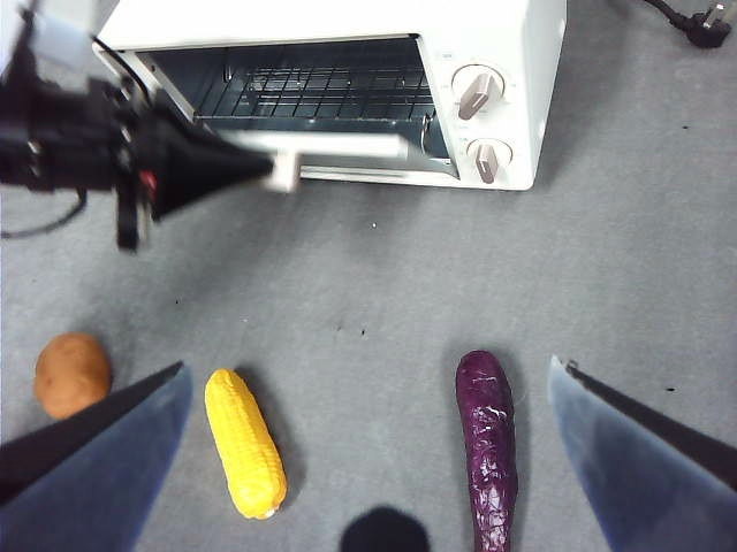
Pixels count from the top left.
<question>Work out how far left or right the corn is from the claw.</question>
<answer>Left 0.105 metres</answer>
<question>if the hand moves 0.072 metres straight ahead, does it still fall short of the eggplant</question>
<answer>Yep</answer>
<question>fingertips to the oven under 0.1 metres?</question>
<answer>Nope</answer>
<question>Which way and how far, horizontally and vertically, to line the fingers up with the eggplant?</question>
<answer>Right 0.079 metres and down 0.176 metres</answer>
